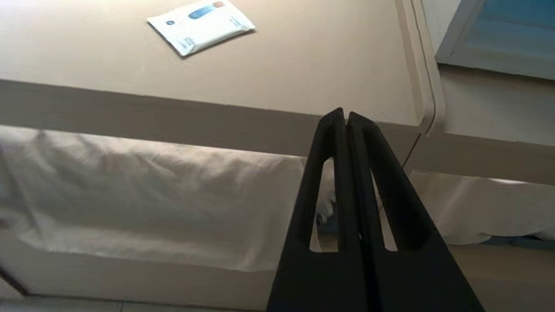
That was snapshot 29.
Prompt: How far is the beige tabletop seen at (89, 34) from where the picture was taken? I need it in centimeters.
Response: Approximately 58.7 centimeters.

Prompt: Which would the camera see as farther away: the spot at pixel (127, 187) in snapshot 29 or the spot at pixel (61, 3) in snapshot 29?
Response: The spot at pixel (127, 187) in snapshot 29.

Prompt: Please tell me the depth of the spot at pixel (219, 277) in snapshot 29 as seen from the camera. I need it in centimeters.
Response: Approximately 101.2 centimeters.

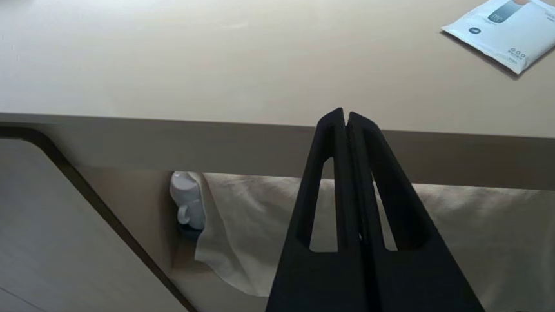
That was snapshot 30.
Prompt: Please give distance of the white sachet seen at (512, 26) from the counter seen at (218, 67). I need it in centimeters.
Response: Approximately 32.4 centimeters.

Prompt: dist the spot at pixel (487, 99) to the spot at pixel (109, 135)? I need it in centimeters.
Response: Approximately 38.1 centimeters.

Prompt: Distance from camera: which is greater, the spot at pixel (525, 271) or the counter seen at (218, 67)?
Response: The spot at pixel (525, 271).

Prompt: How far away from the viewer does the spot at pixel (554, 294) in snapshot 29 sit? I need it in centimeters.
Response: Approximately 99.8 centimeters.

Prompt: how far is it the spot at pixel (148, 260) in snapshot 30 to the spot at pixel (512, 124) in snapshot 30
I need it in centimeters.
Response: Approximately 61.5 centimeters.

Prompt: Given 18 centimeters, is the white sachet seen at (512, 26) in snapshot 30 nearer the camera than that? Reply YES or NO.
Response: NO.

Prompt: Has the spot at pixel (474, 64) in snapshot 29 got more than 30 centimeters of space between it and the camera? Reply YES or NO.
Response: YES.

